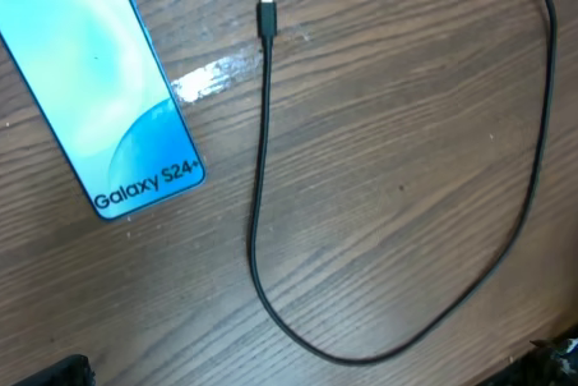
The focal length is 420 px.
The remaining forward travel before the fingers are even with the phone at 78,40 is 18.9 cm.
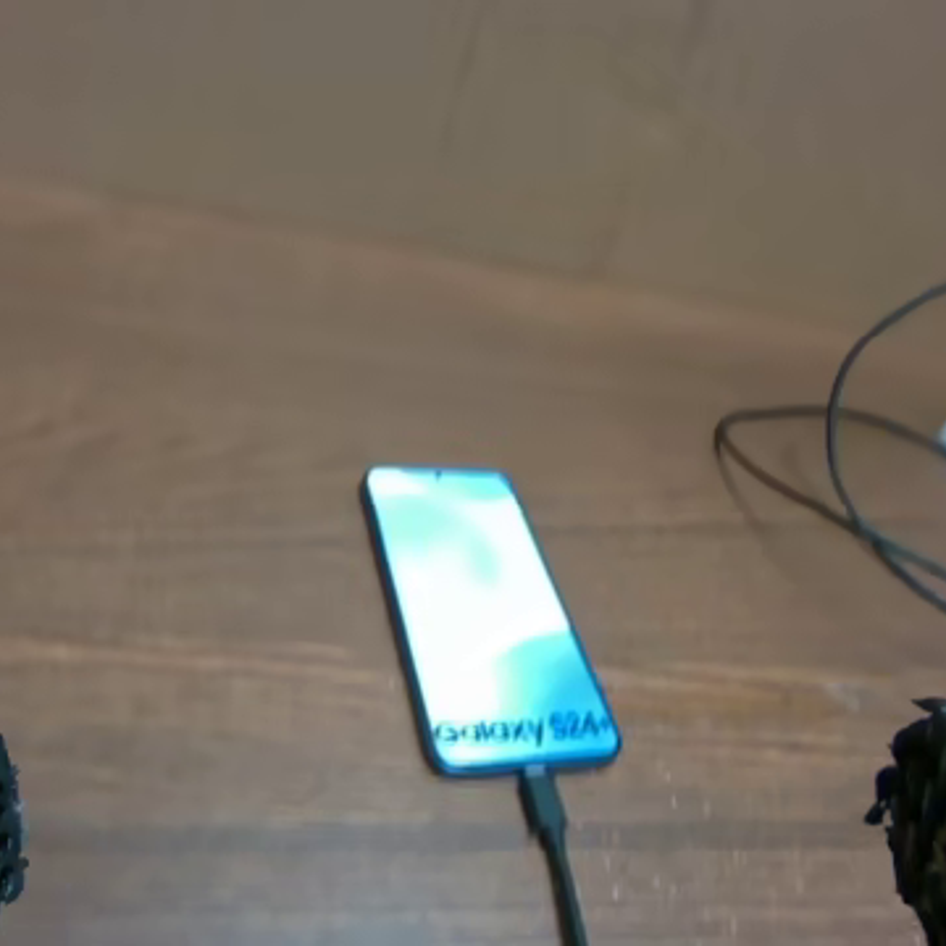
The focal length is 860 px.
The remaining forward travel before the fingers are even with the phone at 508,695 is 18.0 cm.
